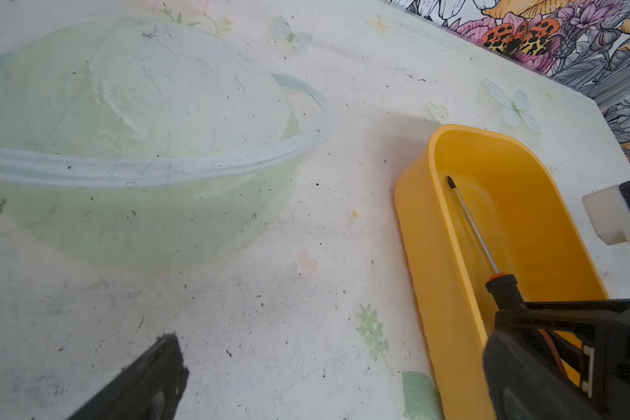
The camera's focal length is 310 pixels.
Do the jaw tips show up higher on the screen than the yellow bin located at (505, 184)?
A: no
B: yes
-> A
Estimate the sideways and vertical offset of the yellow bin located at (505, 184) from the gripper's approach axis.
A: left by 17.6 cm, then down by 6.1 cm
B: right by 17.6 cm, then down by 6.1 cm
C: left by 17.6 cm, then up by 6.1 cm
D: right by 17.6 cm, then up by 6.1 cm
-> B
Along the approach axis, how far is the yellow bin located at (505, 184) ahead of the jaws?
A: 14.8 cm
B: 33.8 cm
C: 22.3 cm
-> C
